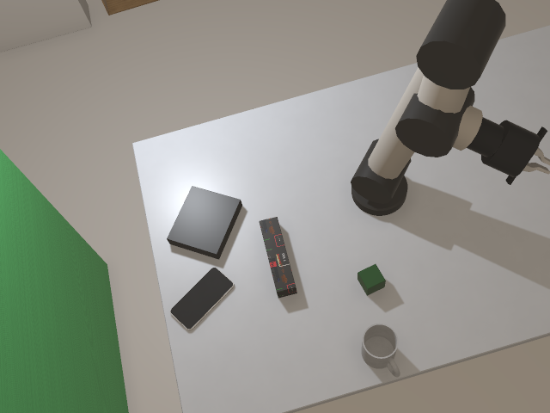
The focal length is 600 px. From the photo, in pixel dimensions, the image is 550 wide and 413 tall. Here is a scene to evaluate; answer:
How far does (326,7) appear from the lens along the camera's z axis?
2.737 metres

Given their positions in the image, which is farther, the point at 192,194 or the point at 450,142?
the point at 192,194

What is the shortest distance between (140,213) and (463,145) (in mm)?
1541

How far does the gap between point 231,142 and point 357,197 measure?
38.3 centimetres

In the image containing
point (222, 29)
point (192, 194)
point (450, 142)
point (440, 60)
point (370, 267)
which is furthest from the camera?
point (222, 29)

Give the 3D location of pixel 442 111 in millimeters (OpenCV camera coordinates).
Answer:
(282, -160, 1020)

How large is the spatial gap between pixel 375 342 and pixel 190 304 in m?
0.436

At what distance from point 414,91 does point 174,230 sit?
694 millimetres

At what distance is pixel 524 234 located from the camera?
142.0cm

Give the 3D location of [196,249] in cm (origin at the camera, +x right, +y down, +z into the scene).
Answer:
(-19.1, 10.5, 146.7)

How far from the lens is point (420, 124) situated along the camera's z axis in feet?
3.364

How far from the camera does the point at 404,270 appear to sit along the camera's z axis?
1.409m

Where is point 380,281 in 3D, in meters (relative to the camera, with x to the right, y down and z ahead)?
(0.236, 0.169, 1.355)

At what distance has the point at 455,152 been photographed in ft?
5.053

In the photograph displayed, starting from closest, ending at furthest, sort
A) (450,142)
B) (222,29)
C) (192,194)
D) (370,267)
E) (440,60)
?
(440,60), (450,142), (370,267), (192,194), (222,29)

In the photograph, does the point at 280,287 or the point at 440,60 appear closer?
the point at 440,60

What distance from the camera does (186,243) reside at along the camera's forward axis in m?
1.463

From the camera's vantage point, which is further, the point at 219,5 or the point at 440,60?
the point at 219,5

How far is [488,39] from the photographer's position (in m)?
0.917

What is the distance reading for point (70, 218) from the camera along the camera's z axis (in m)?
2.364

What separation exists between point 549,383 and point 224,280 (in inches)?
45.50

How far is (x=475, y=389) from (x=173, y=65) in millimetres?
1786

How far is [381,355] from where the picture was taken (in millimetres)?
1321
